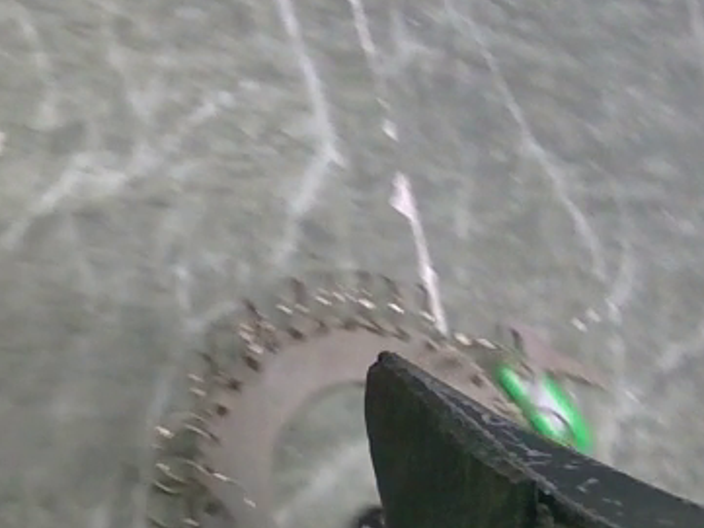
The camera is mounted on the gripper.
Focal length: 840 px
Input: How far away from the viewer does the spot at pixel (195, 119) sit?
[1] 6.2 cm [2] 34.7 cm [3] 11.0 cm [4] 19.5 cm
Output: [2] 34.7 cm
Input: How much farther than the spot at pixel (213, 289) is the spot at pixel (621, 375) from the camera?
[1] 2.9 cm [2] 7.4 cm [3] 4.6 cm
Output: [2] 7.4 cm
Input: 66 cm — is the spot at pixel (82, 388) closer than that to the camera?
[1] No [2] Yes
Output: [2] Yes
Input: How far away from the viewer does the spot at pixel (582, 359) sit?
[1] 66.8 cm [2] 12.5 cm [3] 21.9 cm [4] 38.2 cm
Output: [4] 38.2 cm
Input: I'd like the distance from the camera to the spot at pixel (30, 334).
[1] 14.9 cm [2] 27.1 cm
Output: [2] 27.1 cm
Input: Depth reading at the spot at pixel (30, 390)?
[1] 15.1 cm [2] 26.2 cm [3] 45.6 cm
Output: [2] 26.2 cm
